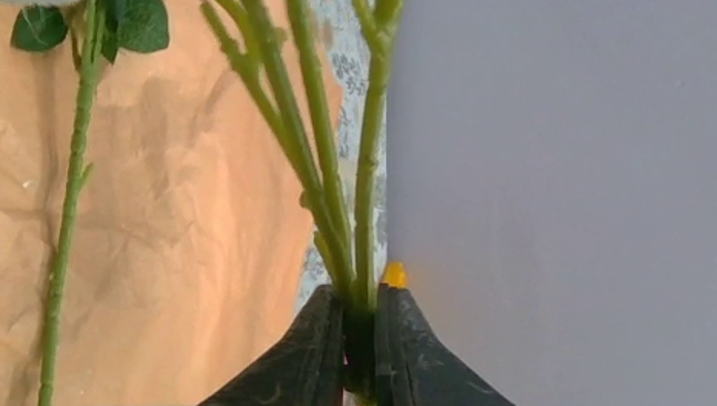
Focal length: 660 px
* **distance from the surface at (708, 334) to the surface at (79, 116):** 71 cm.
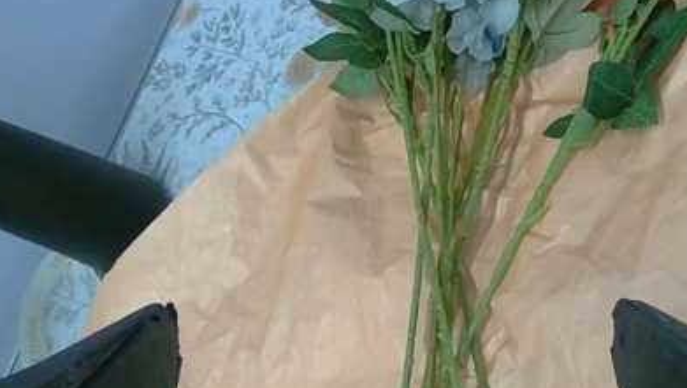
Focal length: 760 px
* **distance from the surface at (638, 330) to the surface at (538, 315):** 29 cm.
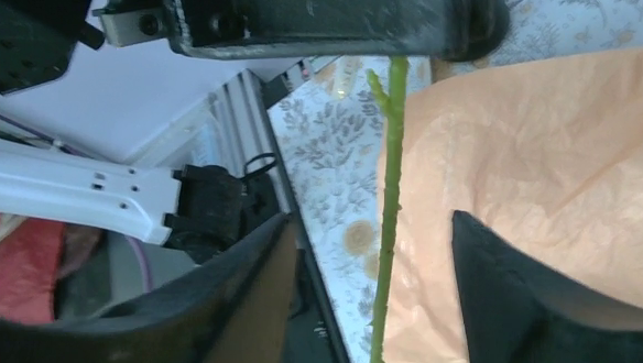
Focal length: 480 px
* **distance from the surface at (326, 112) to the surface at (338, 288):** 23 cm.
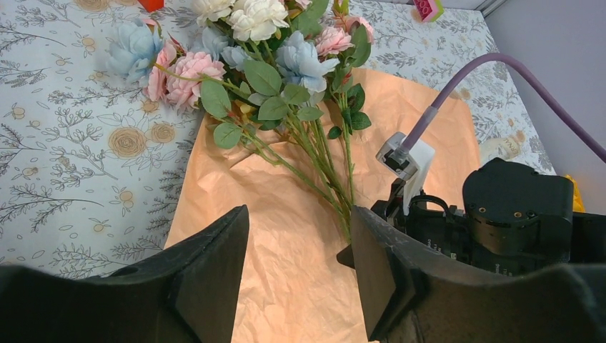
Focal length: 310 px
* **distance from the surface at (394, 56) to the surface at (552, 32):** 42 cm.
